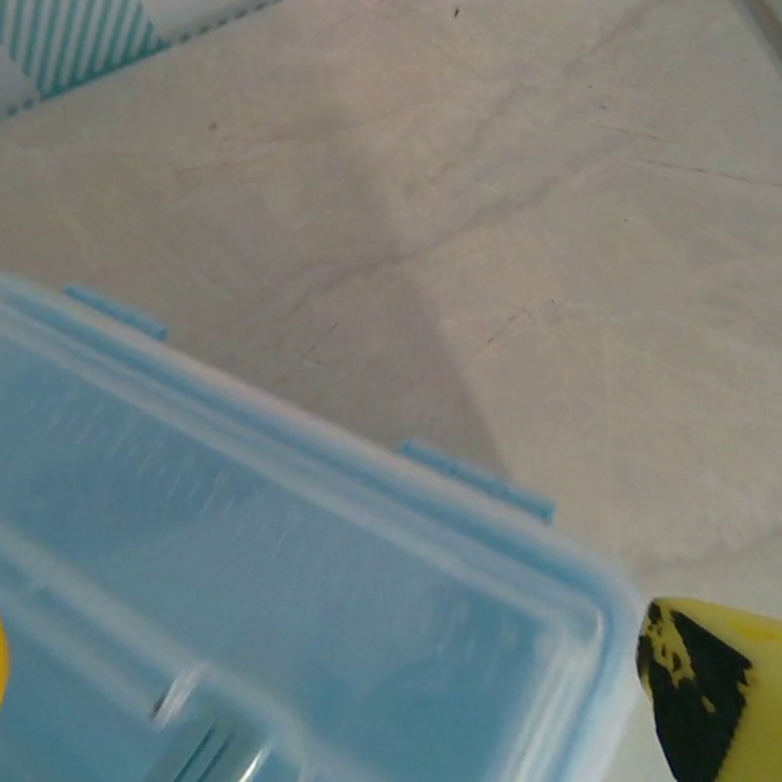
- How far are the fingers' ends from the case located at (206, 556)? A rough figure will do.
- About 19 centimetres straight-line.
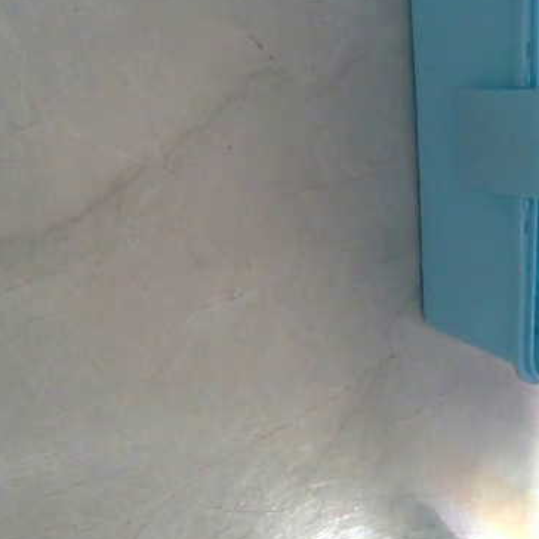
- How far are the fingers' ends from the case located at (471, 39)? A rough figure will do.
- About 23 centimetres straight-line.
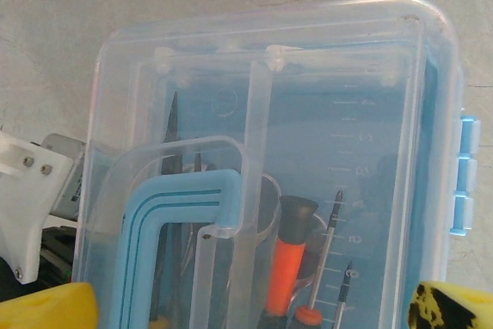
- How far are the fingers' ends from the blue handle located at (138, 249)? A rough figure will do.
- About 6 centimetres straight-line.
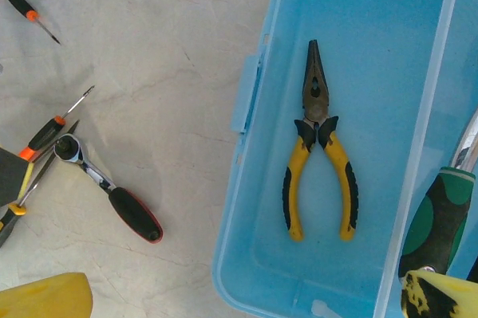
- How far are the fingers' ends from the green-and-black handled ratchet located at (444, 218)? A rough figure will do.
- About 12 centimetres straight-line.
